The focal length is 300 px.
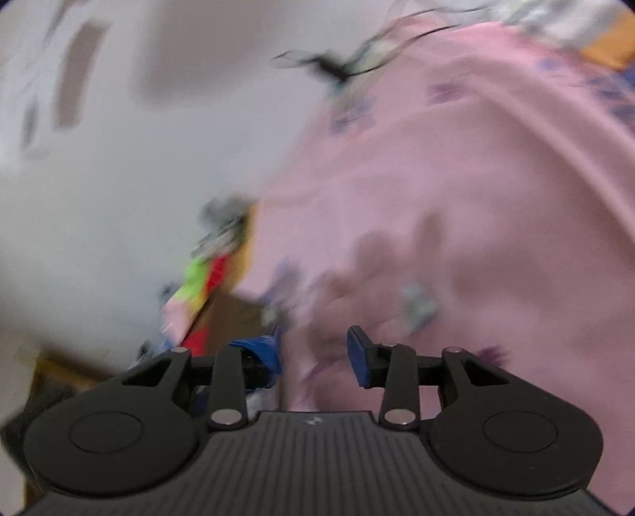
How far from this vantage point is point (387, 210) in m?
0.30

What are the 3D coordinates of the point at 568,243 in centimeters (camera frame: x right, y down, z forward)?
(15.0, -1.1, 12.8)

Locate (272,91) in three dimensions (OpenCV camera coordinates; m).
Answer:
(-0.095, -0.369, 0.567)

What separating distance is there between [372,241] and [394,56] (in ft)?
1.11

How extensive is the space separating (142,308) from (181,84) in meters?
0.99

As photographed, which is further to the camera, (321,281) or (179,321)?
(179,321)

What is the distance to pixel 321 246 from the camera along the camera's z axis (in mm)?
399

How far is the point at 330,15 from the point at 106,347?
1.97 m

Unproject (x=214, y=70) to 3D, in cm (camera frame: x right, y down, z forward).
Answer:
(-21.8, -40.9, 51.3)

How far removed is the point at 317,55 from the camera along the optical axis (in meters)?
0.42

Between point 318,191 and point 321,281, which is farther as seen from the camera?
point 318,191

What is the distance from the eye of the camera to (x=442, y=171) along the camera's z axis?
243 mm

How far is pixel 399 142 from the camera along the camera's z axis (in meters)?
0.32

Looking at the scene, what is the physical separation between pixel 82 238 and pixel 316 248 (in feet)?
3.08

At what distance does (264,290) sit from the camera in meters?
0.53

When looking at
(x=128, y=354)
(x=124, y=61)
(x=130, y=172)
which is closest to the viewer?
(x=124, y=61)

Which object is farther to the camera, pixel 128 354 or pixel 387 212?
pixel 128 354

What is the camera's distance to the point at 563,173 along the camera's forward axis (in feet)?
0.45

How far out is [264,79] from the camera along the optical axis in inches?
21.33

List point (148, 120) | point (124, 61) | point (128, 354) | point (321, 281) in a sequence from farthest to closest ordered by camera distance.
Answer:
point (128, 354), point (148, 120), point (124, 61), point (321, 281)

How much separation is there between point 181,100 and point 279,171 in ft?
1.00

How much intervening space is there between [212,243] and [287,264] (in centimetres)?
44.7

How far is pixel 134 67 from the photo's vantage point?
1.525 feet
